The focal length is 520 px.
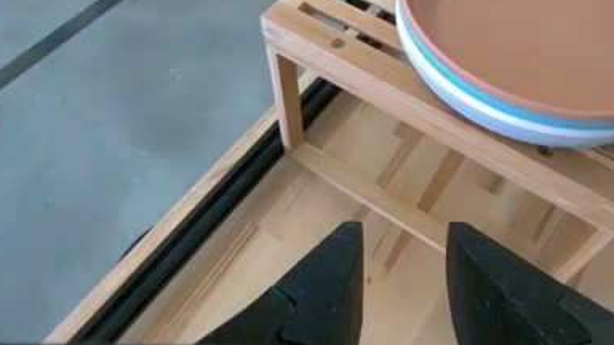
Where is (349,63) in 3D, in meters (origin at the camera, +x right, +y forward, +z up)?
(0.027, 0.317, 0.068)

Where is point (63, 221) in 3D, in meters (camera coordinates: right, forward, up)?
(-0.638, 1.447, -0.127)

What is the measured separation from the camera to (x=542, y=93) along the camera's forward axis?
0.875ft

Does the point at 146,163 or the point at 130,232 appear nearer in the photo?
the point at 130,232

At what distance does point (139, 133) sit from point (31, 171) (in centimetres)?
30.6

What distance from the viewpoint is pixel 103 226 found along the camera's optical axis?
1431 mm

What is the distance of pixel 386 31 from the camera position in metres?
0.326

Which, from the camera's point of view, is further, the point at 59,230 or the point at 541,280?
the point at 59,230

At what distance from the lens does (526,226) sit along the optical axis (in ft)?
1.416

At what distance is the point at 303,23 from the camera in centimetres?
33.6

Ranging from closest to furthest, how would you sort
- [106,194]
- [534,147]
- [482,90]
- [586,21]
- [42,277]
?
[482,90]
[534,147]
[586,21]
[42,277]
[106,194]

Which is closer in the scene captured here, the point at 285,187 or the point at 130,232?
the point at 285,187

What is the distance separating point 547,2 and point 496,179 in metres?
0.192

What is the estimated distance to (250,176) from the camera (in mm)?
464

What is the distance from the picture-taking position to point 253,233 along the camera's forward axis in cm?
44.7

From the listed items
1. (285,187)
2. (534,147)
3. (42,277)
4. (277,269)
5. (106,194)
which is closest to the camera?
(534,147)

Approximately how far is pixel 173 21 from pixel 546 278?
1.919 metres

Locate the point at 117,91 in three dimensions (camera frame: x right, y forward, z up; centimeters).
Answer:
(-58.9, 169.0, 25.5)

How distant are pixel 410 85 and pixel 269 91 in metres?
1.365

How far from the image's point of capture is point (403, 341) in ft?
1.283

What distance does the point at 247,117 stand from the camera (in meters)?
1.595

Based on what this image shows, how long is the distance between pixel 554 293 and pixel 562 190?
0.737 ft

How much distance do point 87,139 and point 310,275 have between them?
164.8cm
